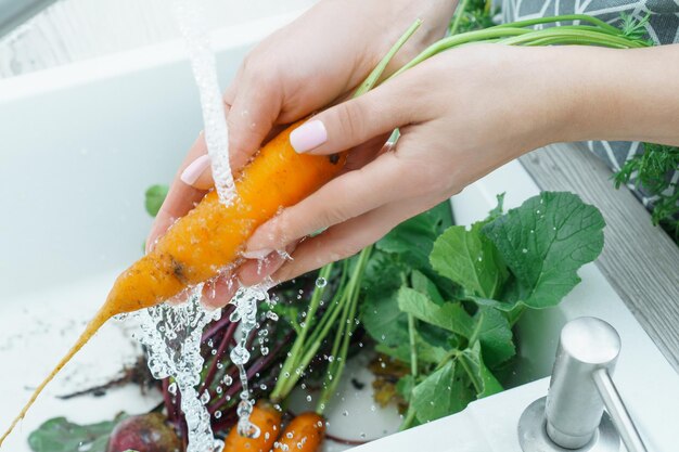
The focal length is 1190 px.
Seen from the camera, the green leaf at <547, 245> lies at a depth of 63.1 cm.
